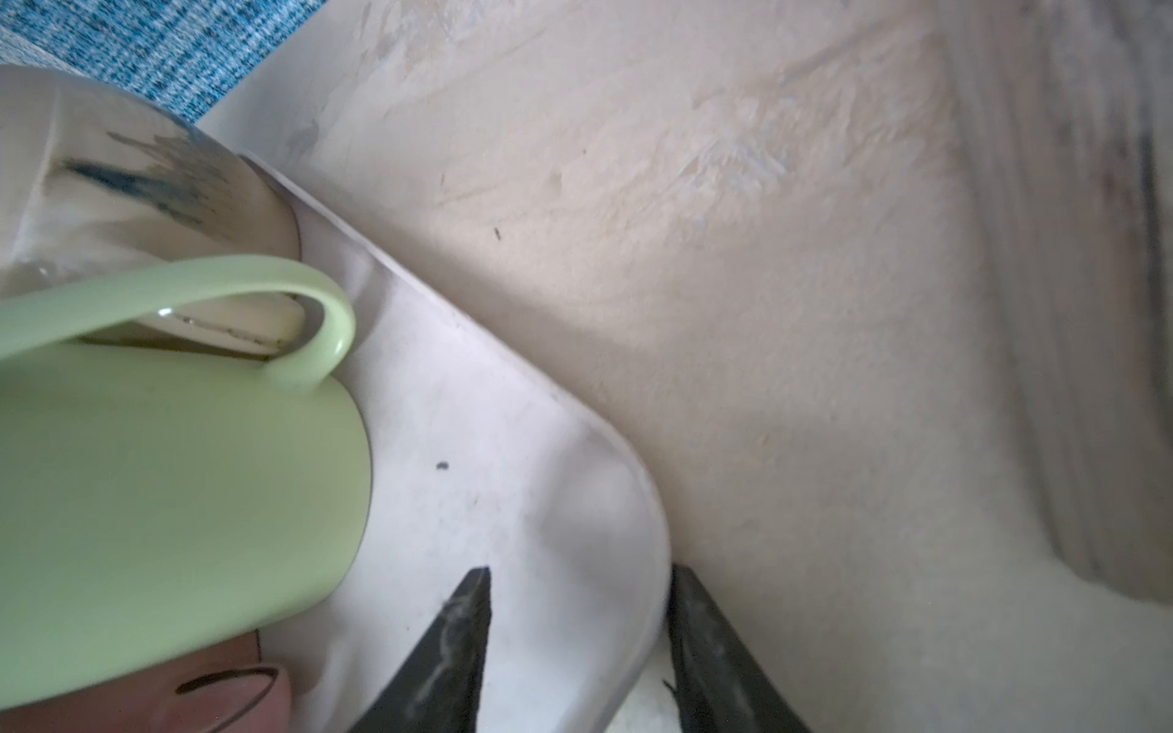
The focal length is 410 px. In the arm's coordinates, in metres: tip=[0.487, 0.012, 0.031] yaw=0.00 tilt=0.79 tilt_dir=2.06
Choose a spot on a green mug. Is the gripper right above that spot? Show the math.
Green mug: pixel (185, 469)
Going straight down, the gripper lands at: (596, 581)
Error right in the image ≈ -0.079 m
Error up in the image ≈ 0.026 m
Image right, in the arm's axes = (cos(yaw), sin(yaw)) = (cos(0.00), sin(0.00)) = (1.000, 0.000)
Image up, in the arm's axes = (-sin(yaw), cos(yaw)) = (0.000, 1.000)
Move = error right × image right + error up × image up = -0.079 × (1.000, 0.000) + 0.026 × (0.000, 1.000) = (-0.079, 0.026) m
New position = tip + move = (0.487, 0.012) + (-0.079, 0.026) = (0.408, 0.038) m
Length of the move = √((-0.079)² + 0.026²) = 0.083 m
Lined up (within 0.02 m)? 0.083 ≥ 0.02, so no
